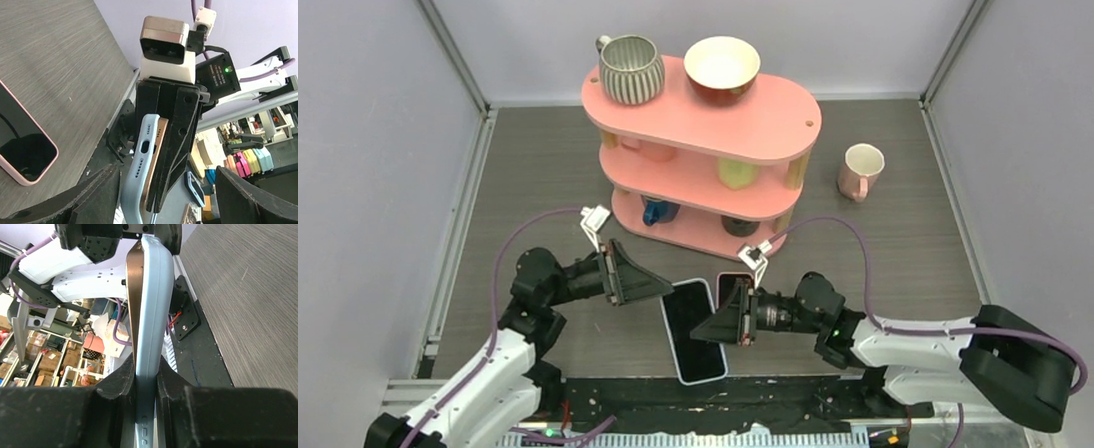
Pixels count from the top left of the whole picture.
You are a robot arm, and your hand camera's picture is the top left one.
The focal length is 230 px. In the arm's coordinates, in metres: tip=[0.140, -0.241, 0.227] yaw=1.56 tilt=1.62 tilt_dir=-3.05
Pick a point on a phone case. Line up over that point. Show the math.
Phone case: at (136, 198)
Going straight down, the gripper lands at: (152, 173)
Error right in the picture ≈ -0.003 m
Error up in the picture ≈ -0.017 m
Picture right, in the arm's axes = (cos(yaw), sin(yaw)) = (cos(1.56), sin(1.56)) = (0.011, 1.000)
Picture up, in the arm's axes = (-sin(yaw), cos(yaw)) = (-1.000, 0.011)
Move = error right · picture right + error up · picture up = -0.003 · (0.011, 1.000) + (-0.017) · (-1.000, 0.011) = (0.017, -0.003) m
Goal = tip + move = (0.140, -0.241) + (0.017, -0.003) = (0.157, -0.244) m
Distance to move = √(0.017² + (-0.003)²) = 0.017 m
Lined up already (within 0.02 m)? 0.017 < 0.02, so yes
